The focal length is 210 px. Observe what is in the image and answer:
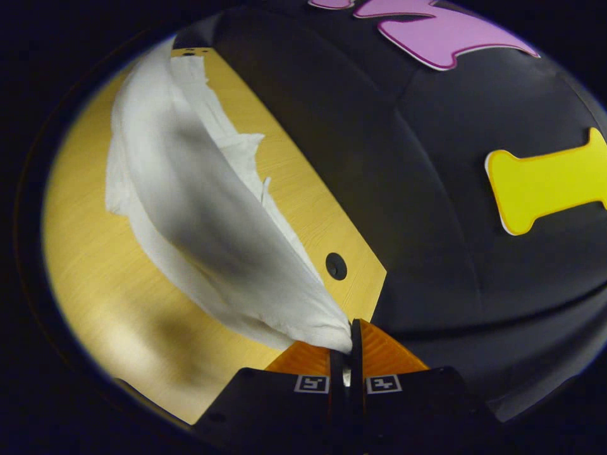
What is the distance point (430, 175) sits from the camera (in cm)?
26.1

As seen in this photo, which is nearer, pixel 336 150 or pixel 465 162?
pixel 465 162

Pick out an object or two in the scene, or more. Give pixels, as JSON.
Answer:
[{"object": "trousers", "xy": [191, 208]}]

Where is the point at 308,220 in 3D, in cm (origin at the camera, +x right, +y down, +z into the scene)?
(0.9, -1.5, 37.7)

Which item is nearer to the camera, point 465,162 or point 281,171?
point 465,162

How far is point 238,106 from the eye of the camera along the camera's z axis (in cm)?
35.8

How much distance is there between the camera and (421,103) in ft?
0.653

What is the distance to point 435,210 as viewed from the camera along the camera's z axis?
288mm

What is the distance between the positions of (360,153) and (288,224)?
0.633ft

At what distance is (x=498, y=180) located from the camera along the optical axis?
189 mm

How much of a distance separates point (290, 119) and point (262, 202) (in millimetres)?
244

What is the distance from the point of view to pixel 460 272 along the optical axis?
313 millimetres

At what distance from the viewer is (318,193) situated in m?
0.433

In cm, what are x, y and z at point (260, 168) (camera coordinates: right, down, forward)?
(-8.0, -11.8, 34.3)

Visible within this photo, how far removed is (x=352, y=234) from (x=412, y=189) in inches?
7.71

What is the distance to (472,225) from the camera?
0.824 feet

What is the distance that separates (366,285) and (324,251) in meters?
0.144
